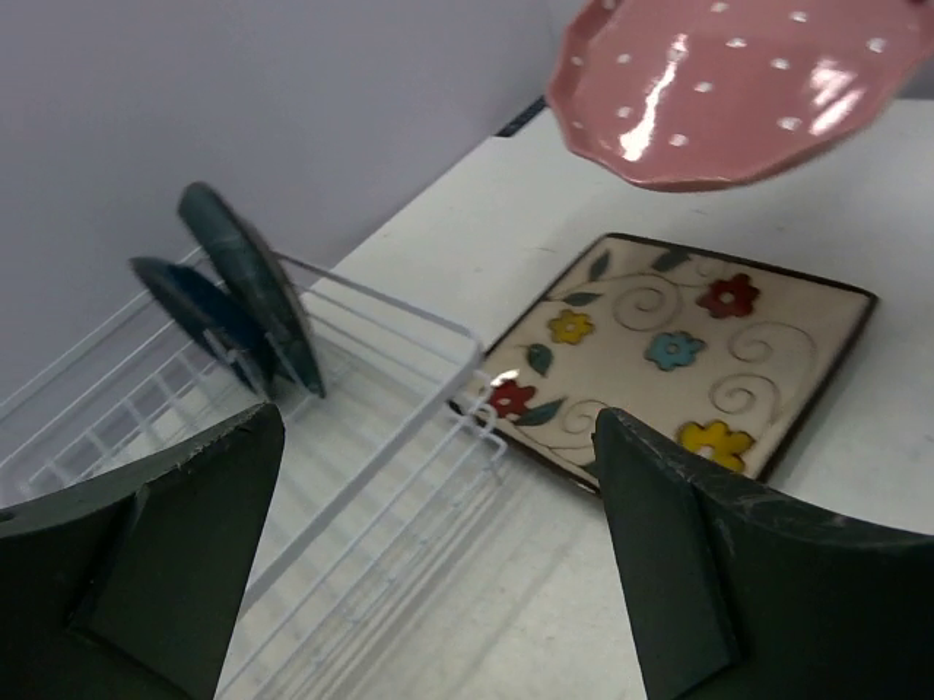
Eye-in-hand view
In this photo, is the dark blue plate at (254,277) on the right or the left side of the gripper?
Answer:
left
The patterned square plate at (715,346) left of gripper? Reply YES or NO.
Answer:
NO
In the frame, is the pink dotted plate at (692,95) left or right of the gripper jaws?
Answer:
right
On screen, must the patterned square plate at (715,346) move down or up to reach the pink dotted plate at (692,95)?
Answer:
up
